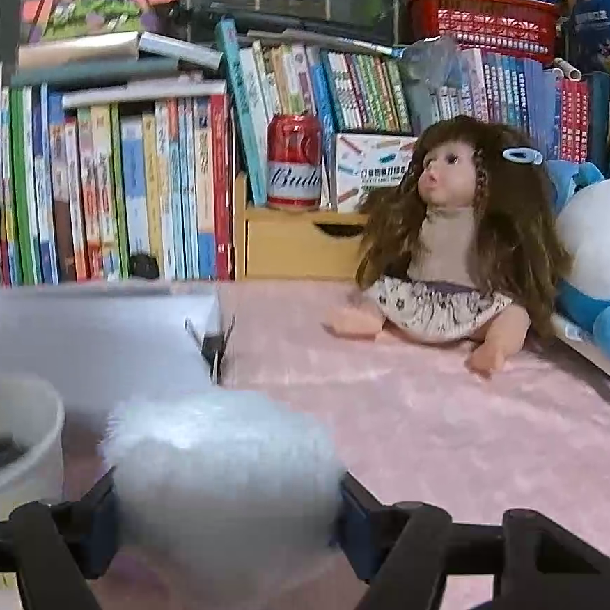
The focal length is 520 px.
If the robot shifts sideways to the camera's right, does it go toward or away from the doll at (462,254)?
Toward
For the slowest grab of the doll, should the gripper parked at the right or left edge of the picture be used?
Left
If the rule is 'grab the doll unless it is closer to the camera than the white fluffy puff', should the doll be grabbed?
Yes
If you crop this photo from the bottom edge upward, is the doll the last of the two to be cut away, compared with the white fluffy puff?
Yes
